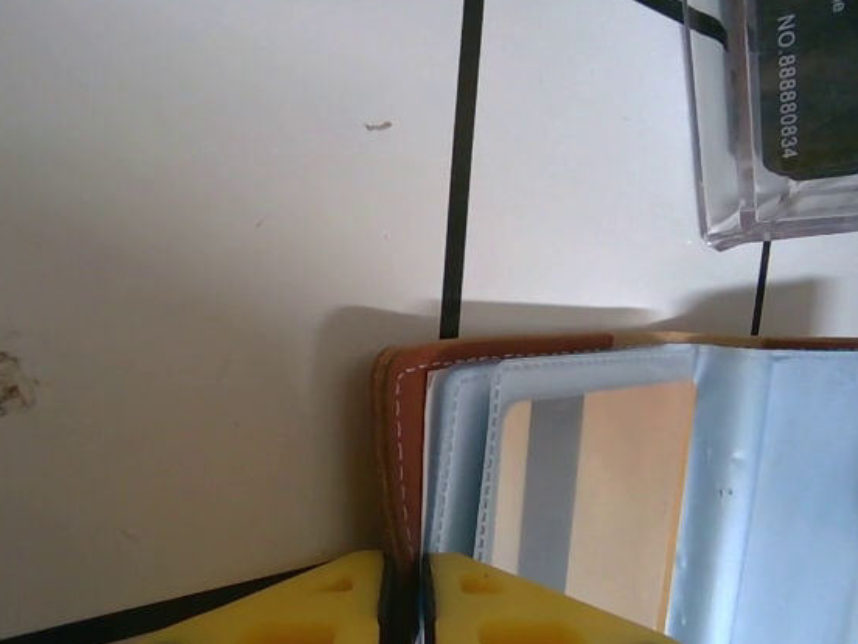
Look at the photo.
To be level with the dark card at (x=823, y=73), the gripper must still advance 6.2 cm.
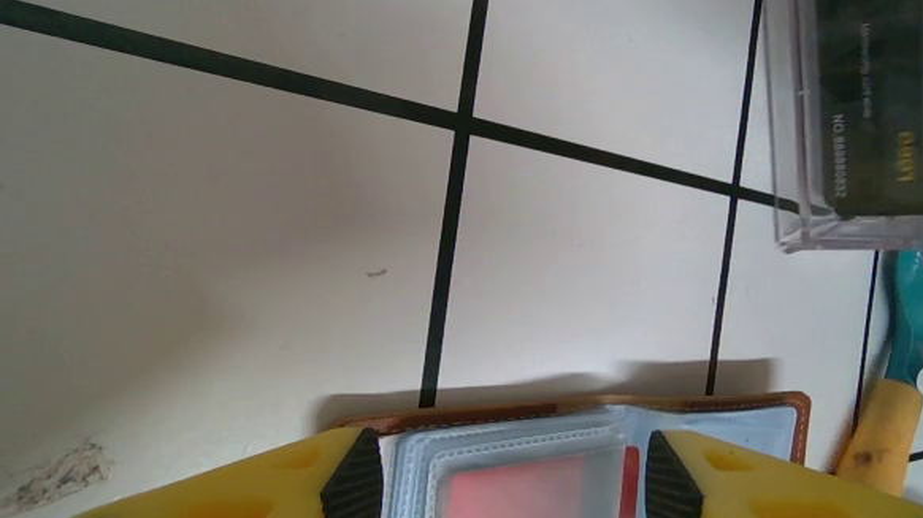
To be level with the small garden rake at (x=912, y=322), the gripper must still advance 14.6 cm.
